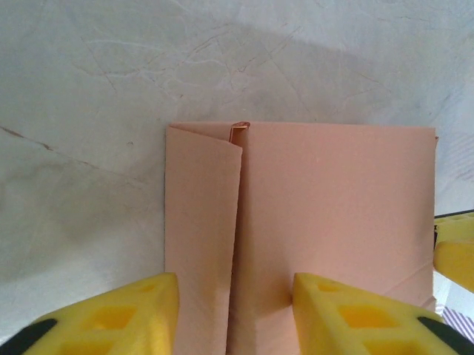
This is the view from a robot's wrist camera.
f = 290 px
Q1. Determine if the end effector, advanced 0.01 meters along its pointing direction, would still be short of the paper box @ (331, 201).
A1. yep

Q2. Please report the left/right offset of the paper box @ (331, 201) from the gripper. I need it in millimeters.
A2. Lining my fingers up with the paper box @ (331, 201) takes a sideways move of 36 millimeters to the right.

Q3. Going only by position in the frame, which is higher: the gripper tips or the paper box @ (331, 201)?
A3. The paper box @ (331, 201) is higher in the frame.

